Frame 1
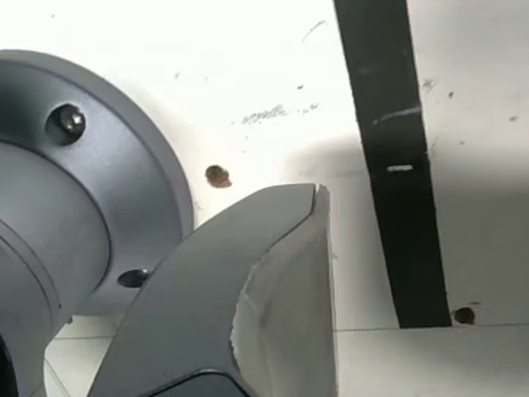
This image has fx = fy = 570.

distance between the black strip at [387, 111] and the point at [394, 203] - 32mm.
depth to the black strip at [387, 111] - 172mm.
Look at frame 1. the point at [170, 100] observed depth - 190mm.
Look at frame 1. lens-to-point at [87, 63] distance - 191mm.
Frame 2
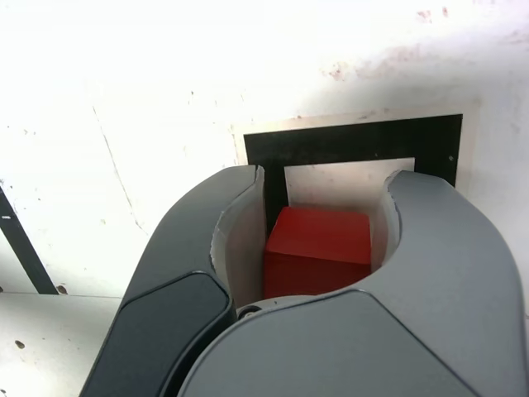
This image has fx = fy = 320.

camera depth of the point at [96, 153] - 182mm.
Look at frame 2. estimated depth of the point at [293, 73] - 142mm.
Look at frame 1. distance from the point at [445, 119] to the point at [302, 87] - 45mm.
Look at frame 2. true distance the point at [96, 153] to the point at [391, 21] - 162mm.
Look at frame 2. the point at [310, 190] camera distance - 165mm.
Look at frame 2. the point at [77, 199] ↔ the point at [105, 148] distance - 45mm.
